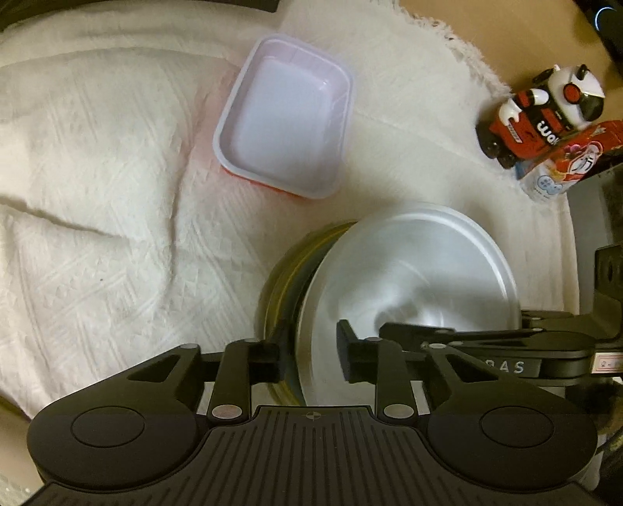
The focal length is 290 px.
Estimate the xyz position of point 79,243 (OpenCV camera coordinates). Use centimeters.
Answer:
(-19.5, -1.6, 18.7)

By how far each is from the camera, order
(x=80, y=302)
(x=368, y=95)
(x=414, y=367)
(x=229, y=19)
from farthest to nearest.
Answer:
(x=368, y=95) → (x=229, y=19) → (x=80, y=302) → (x=414, y=367)

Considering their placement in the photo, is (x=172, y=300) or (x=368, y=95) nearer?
(x=172, y=300)

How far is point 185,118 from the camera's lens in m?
0.213

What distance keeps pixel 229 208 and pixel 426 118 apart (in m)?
0.289

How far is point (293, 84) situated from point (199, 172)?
0.145 m

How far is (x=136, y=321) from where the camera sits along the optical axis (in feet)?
0.661

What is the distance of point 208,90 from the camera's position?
8.92 inches

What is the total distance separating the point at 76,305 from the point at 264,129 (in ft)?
0.774

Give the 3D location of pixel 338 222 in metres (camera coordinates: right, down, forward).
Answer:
(0.024, -0.038, 0.282)

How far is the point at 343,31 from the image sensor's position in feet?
0.871

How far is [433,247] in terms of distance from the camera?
0.178m

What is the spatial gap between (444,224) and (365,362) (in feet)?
0.335

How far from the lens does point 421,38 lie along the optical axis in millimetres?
291

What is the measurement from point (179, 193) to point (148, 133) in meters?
0.061

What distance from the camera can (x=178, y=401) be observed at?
0.202 feet

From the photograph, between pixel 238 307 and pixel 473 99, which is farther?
pixel 473 99

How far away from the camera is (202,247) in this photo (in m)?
0.232

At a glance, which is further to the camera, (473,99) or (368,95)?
(473,99)

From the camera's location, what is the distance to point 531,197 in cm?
41.7

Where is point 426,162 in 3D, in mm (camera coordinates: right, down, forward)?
(142, -126, 338)

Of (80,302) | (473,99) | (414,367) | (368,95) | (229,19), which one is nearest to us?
(414,367)

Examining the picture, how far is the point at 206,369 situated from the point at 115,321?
0.531ft
